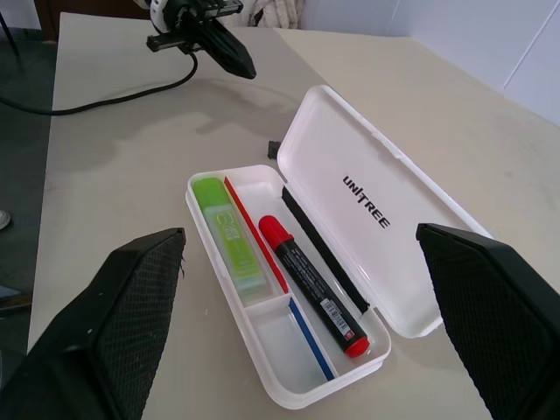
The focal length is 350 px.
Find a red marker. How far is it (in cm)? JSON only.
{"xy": [351, 337], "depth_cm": 22.8}
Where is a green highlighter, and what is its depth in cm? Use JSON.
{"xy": [214, 203], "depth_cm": 29.0}
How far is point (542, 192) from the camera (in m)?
0.464
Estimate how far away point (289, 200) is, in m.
0.325
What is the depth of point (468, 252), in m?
0.076
